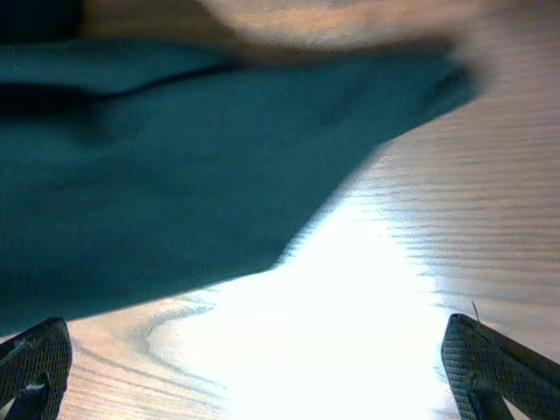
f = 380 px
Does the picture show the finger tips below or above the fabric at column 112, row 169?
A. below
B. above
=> A
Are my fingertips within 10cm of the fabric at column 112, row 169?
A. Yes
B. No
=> B
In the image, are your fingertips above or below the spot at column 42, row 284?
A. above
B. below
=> B
